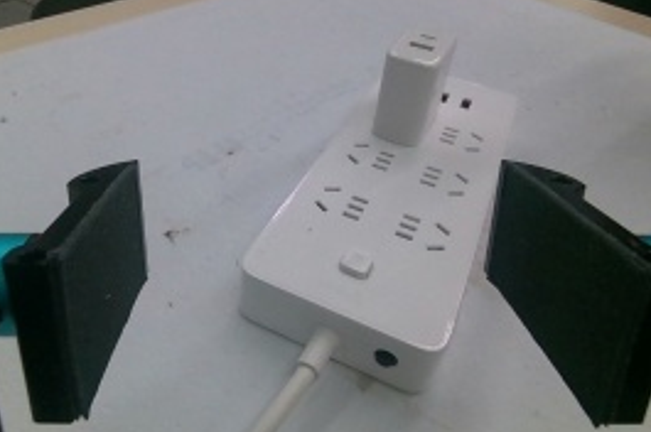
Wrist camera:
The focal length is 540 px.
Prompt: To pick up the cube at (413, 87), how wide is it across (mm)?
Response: 33

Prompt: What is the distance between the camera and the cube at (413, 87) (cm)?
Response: 26.9

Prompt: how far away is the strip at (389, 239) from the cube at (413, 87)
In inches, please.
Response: 3.3

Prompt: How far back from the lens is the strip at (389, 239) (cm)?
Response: 23.5

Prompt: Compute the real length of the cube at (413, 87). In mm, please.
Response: 60

